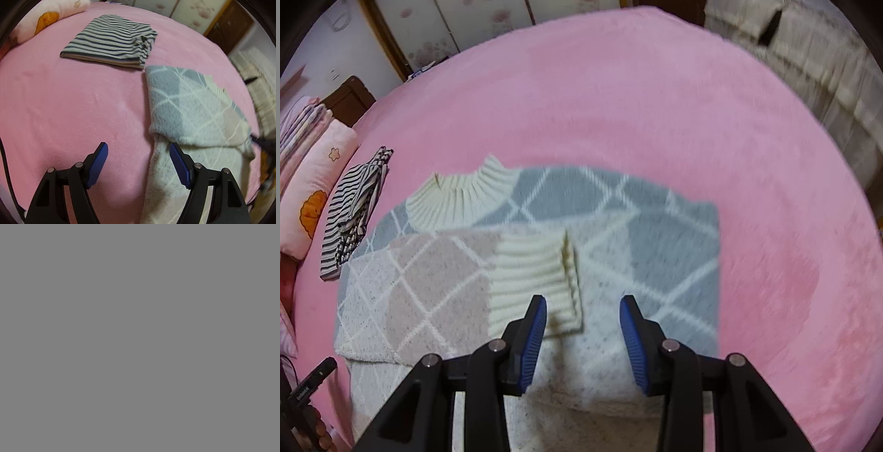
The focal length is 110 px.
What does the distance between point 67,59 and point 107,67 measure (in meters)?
0.11

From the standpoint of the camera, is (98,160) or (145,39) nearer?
(98,160)

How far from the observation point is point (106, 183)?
0.384 ft

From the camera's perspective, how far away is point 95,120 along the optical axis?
151 mm

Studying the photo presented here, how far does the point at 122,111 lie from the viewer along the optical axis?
0.558 feet

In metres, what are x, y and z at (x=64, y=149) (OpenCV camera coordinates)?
(-0.102, 0.045, 0.117)

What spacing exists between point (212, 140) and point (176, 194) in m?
0.13

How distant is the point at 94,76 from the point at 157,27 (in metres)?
0.54

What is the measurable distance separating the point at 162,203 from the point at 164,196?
0.01 m

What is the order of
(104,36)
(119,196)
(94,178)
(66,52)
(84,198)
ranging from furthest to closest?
(104,36), (66,52), (119,196), (94,178), (84,198)

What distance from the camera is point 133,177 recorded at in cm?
13.1

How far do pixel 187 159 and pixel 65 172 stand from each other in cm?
10.5

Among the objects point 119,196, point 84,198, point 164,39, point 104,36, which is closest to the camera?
point 84,198

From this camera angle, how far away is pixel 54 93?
0.479 feet

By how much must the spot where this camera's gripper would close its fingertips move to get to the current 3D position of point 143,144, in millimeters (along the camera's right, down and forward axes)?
(9, 6, 25)

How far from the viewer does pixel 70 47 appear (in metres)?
0.18

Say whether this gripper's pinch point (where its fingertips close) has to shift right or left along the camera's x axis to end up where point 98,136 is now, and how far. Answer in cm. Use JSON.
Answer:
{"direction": "left", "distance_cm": 5.6}

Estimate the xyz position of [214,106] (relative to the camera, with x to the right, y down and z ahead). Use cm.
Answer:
(18.0, -2.3, 19.9)

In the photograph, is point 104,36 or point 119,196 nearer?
point 119,196

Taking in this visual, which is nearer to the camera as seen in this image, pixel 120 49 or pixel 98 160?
pixel 98 160

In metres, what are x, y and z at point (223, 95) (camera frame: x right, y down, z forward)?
(0.304, -0.075, 0.279)

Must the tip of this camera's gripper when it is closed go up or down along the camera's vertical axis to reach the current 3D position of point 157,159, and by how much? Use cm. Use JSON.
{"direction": "down", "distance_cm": 2.5}

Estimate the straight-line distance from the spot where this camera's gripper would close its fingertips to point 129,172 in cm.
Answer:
4.3

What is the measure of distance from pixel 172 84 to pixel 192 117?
0.07 meters

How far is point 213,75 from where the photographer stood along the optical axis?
334 millimetres

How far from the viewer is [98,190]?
0.11m

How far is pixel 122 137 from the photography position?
0.15 meters
